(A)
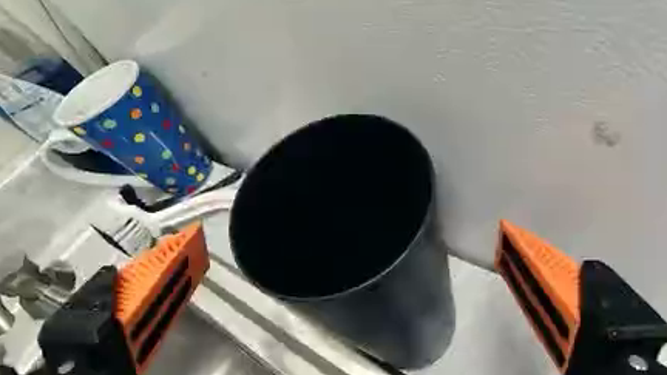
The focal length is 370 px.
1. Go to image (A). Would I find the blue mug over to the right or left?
left
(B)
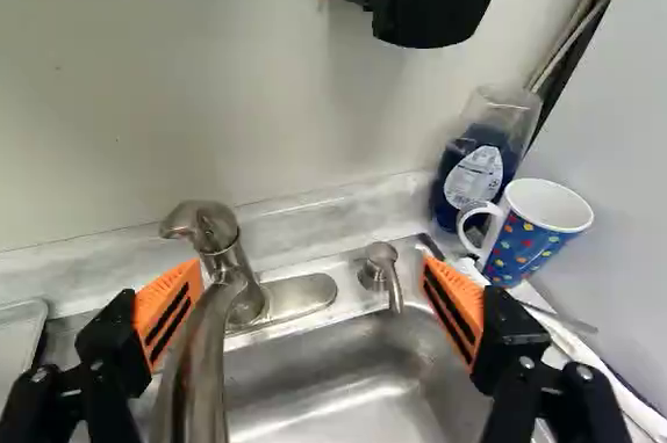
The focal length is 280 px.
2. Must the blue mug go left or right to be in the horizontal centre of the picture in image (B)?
left
